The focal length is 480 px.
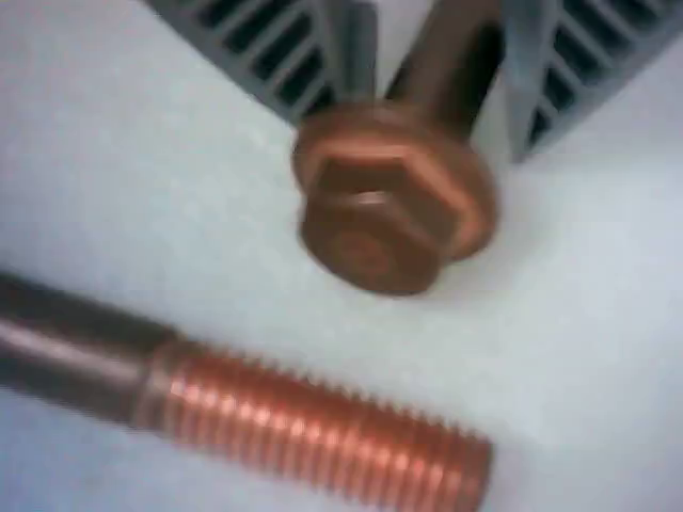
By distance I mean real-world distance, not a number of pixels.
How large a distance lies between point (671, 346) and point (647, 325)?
0.039 ft

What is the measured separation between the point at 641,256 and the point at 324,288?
0.09 meters

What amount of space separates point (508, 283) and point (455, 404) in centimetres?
4.3

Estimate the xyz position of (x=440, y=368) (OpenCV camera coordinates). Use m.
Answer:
(0.032, 0.035, 0.143)

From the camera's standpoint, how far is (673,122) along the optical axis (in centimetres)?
11.4

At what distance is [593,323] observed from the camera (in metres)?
0.14

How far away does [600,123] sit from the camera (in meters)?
0.11

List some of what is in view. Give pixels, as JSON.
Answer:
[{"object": "threaded bolt", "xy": [332, 432]}]

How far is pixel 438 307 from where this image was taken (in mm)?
134

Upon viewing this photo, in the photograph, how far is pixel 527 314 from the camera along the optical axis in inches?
5.34

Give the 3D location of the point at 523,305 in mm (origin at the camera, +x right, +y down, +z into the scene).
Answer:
(53, 15, 134)

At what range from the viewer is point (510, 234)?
12.5 centimetres

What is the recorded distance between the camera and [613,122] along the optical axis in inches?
4.47

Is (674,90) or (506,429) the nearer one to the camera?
(674,90)

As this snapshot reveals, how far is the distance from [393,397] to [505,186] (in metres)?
0.07

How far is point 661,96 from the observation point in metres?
0.11
